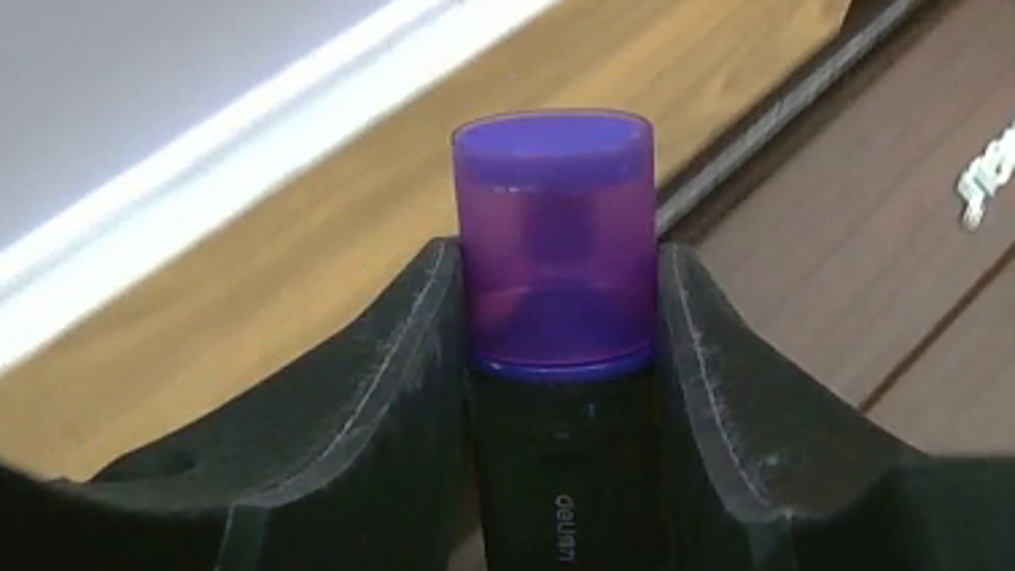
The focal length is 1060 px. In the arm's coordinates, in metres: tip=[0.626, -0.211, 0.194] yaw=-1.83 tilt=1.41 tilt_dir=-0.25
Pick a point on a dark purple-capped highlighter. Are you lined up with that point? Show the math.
Dark purple-capped highlighter: pixel (553, 184)
Spot straight below the gripper: (564, 269)
Gap right in the image ≈ 0.000 m
Gap up in the image ≈ 0.001 m
Image right, in the arm's axes = (cos(yaw), sin(yaw)) = (cos(-1.83), sin(-1.83)) = (-0.256, -0.967)
Image up, in the arm's axes = (-sin(yaw), cos(yaw)) = (0.967, -0.256)
Move = gap right × image right + gap up × image up = 0.000 × (-0.256, -0.967) + 0.001 × (0.967, -0.256) = (0.001, 0.000) m
Target = tip + move = (0.626, -0.211) + (0.001, 0.000) = (0.627, -0.211) m
Distance to move = √(0.001² + 0.000²) = 0.001 m
Lined up (within 0.02 m)? 0.001 < 0.02, so yes
